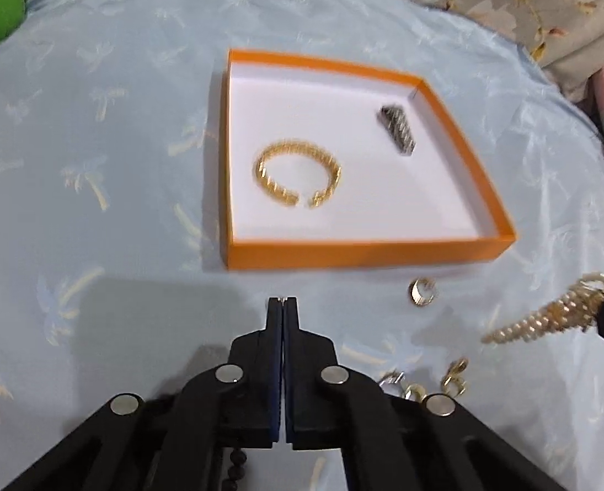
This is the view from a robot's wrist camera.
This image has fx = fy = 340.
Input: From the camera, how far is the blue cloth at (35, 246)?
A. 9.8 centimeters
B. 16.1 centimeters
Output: B
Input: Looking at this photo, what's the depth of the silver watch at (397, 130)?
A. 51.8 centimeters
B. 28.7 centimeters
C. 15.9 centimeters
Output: B
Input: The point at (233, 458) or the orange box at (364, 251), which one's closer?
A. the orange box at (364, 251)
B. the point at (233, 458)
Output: B
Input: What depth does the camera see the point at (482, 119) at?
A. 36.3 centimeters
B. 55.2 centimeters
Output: A
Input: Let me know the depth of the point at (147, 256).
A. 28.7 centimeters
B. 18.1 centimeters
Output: B
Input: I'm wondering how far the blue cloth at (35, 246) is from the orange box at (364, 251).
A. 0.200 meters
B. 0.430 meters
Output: A
